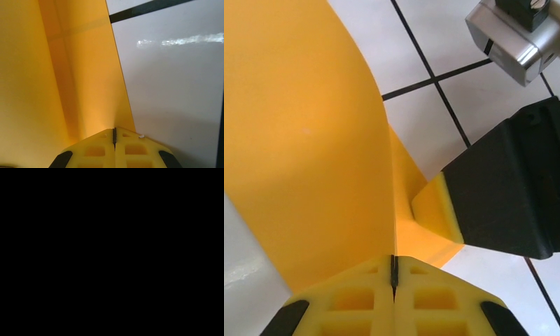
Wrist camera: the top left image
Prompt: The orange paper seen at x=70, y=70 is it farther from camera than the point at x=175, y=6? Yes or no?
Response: yes

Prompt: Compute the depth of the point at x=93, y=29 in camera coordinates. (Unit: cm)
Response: 8 cm

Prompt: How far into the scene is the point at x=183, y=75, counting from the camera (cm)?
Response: 5 cm

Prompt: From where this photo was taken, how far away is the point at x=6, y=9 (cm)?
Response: 8 cm

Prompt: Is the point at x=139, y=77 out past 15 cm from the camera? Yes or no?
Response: no

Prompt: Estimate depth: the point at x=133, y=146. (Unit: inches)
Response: 3 in

